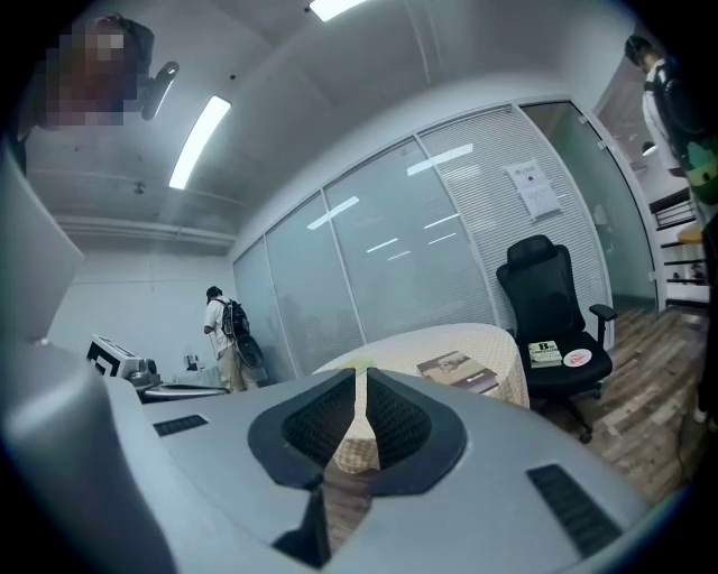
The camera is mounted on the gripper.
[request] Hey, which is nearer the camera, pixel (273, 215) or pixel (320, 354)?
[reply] pixel (320, 354)
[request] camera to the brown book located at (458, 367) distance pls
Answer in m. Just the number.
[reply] 0.43
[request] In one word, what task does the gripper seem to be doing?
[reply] Reaching
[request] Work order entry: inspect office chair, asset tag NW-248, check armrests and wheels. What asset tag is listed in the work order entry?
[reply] The asset tag listed is NW-248.
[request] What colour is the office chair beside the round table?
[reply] The office chair is black.
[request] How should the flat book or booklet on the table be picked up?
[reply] Slide it gently to the table's edge, then grip it by the overhanging part so the cover doesn't bend.
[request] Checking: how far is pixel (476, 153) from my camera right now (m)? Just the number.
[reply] 1.01
